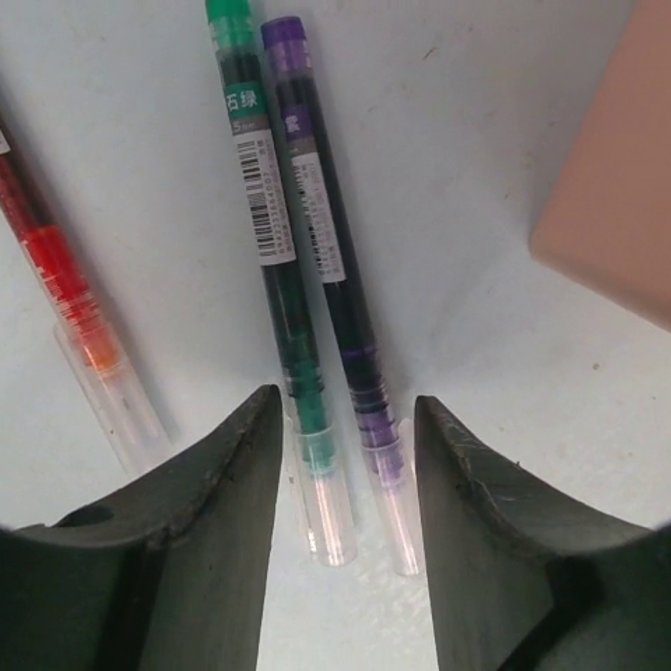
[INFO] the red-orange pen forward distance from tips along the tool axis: 12 mm
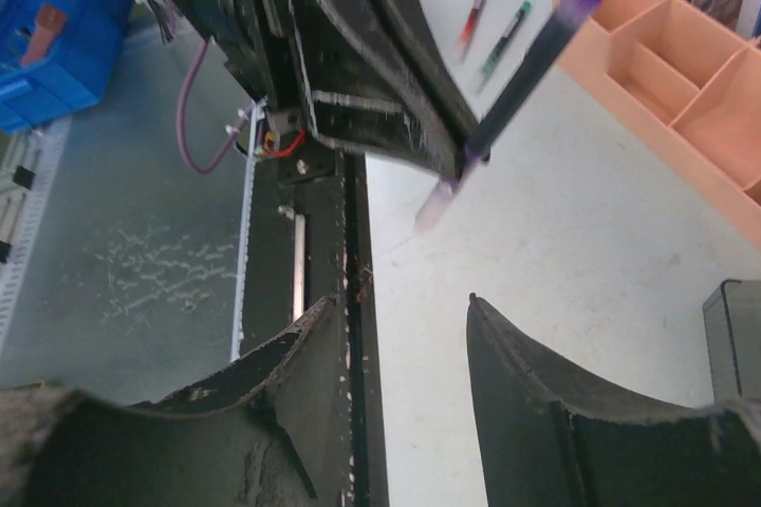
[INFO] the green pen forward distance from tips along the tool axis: 409 mm
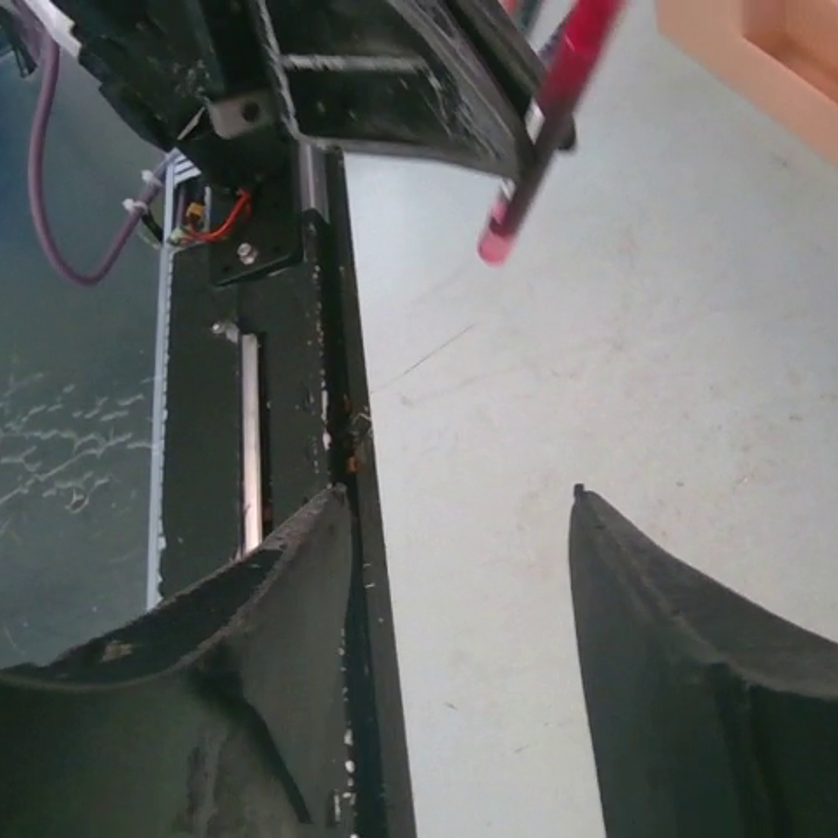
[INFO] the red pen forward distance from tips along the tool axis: 72 mm
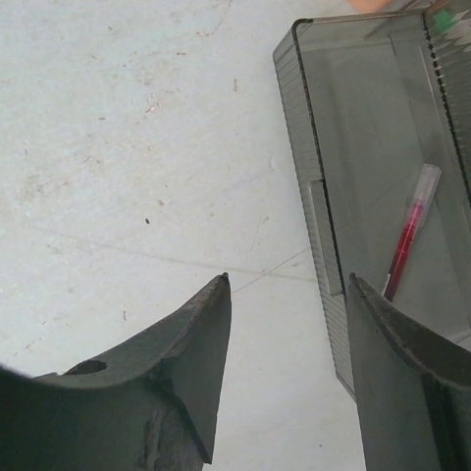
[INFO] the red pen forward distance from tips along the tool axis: 144 mm
